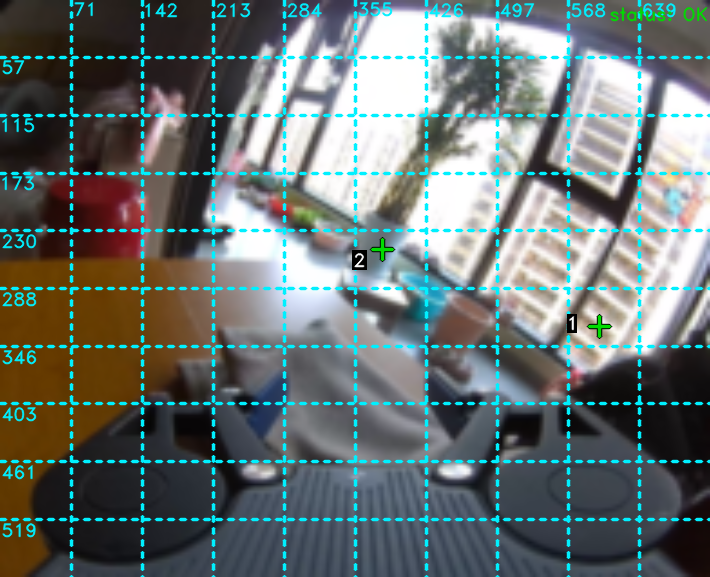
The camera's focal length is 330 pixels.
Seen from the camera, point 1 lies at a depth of 1.62 meters.
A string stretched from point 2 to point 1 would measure 1.49 meters.
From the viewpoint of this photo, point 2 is 2.10 meters away.
